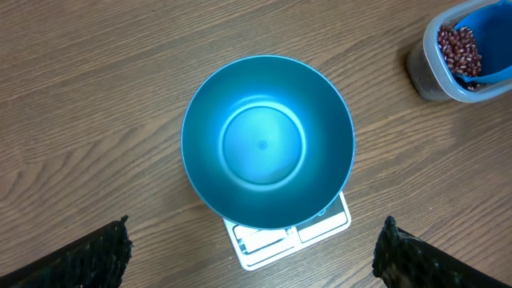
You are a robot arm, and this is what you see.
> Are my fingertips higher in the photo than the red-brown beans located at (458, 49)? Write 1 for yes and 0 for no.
0.
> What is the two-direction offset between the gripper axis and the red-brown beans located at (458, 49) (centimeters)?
Move 24.9 cm to the right and 3.8 cm up.
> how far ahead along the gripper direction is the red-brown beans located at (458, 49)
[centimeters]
Around 26.7 cm forward.
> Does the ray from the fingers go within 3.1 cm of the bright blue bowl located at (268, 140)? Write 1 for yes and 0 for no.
0
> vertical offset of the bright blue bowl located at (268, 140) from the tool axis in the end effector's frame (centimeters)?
The gripper should go 6.0 cm down.
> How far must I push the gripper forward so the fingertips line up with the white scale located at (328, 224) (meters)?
Roughly 0.183 m ahead of the tips.
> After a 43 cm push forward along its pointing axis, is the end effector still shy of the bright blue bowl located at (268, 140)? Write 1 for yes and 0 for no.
0
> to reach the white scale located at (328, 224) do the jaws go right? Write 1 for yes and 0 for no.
1
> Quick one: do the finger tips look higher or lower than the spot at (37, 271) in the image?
The finger tips are higher in the image.
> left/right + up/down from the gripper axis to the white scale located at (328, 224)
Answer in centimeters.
Aligning the claw with the white scale located at (328, 224) in the tool frame takes 9.2 cm to the right and 16.6 cm down.
